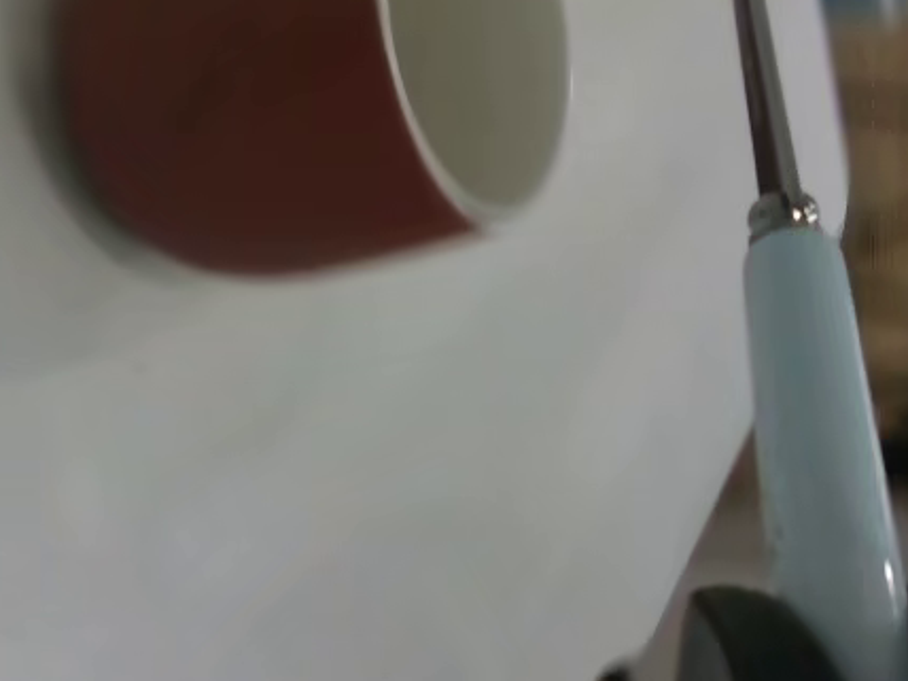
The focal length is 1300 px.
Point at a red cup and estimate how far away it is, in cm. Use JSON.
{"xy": [308, 54], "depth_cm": 23.7}
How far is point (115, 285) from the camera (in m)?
0.298
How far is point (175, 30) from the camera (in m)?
0.251
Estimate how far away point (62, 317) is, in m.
0.286
